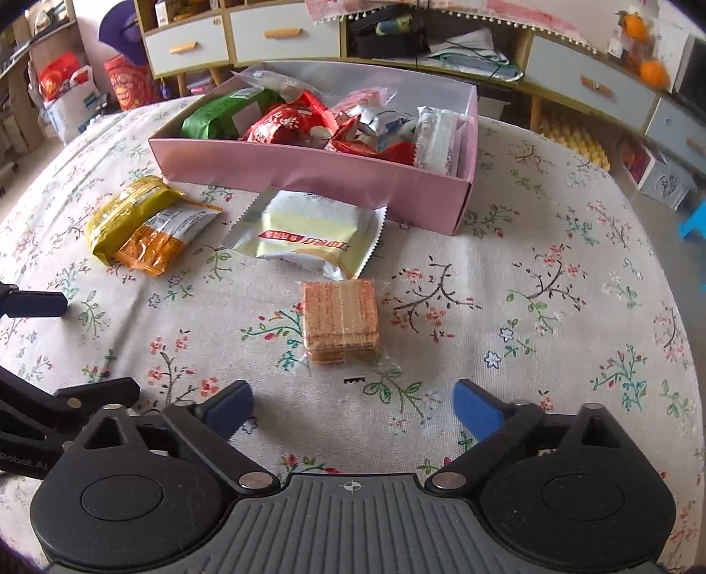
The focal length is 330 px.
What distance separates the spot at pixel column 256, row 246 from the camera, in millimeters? 190
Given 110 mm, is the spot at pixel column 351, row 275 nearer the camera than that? No
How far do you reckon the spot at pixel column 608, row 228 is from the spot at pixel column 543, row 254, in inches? 3.9
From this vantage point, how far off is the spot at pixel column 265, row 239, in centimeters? 19.4
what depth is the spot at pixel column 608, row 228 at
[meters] 0.222
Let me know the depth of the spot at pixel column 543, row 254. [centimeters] 20.3
